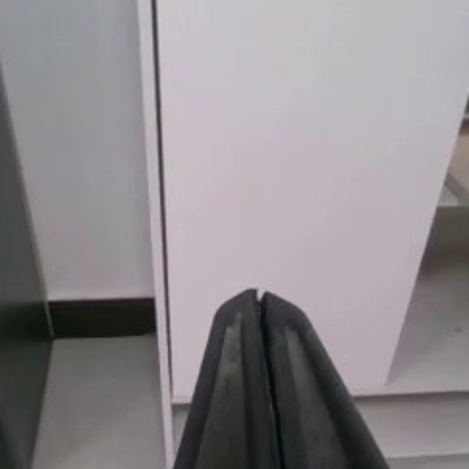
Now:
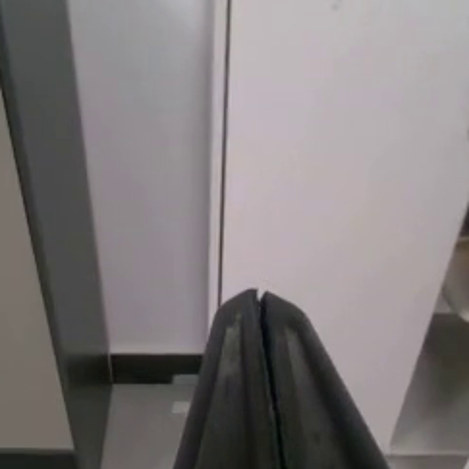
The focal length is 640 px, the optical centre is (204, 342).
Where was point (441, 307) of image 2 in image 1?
[445, 203]
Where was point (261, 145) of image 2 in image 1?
out of view
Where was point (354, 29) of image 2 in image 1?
out of view
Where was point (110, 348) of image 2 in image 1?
[48, 295]
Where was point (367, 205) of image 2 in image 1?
[352, 13]
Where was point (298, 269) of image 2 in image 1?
[261, 120]
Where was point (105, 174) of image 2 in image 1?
[19, 59]
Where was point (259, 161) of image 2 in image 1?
out of view
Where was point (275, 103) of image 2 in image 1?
out of view
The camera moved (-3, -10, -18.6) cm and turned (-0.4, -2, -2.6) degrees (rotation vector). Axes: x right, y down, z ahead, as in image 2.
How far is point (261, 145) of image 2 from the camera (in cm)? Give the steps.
Same point in image 1: out of view, so can't triangulate
Depth ≈ 59.2 cm
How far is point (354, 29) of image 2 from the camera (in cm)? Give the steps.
Same point in image 1: out of view, so can't triangulate
Depth ≈ 52.3 cm
